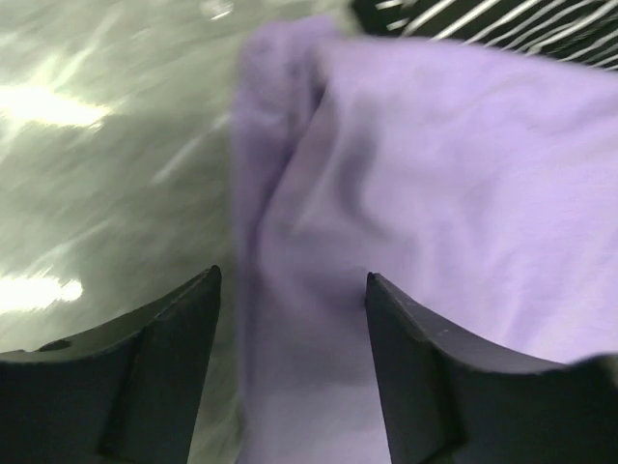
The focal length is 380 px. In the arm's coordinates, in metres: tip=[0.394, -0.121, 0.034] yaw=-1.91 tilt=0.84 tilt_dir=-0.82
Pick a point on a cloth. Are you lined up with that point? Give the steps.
Cloth: pixel (447, 168)
Where the gripper would land if lowered vertically: (282, 273)
Offset right in the image ~ 0.075 m
Offset up in the image ~ 0.043 m
Image right, in the arm's axes = (cos(yaw), sin(yaw)) = (cos(-1.91), sin(-1.91)) = (-0.333, -0.943)
Image up, in the arm's axes = (-sin(yaw), cos(yaw)) = (0.943, -0.333)
Move = offset right * image right + offset up * image up = 0.075 * (-0.333, -0.943) + 0.043 * (0.943, -0.333) = (0.016, -0.085) m
New position = tip + move = (0.394, -0.121) + (0.016, -0.085) = (0.410, -0.206) m
Length of the move = sqrt(0.016**2 + (-0.085)**2) = 0.086 m
Lined up (within 0.02 m)? 0.086 >= 0.02, so no
